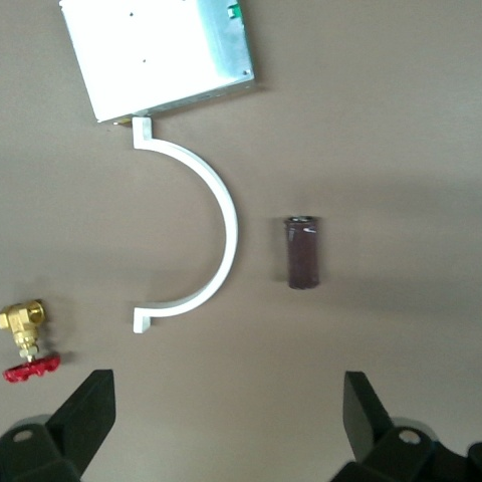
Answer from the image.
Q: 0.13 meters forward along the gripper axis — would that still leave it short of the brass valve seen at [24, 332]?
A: yes
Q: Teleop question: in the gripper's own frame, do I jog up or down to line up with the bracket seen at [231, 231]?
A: up
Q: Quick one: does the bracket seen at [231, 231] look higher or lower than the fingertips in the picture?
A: higher
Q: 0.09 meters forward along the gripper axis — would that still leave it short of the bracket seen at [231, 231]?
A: yes
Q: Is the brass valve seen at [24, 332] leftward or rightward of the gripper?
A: left
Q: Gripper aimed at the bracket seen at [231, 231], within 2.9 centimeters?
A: no
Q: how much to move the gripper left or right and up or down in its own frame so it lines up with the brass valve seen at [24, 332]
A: left: 0.216 meters and down: 0.044 meters
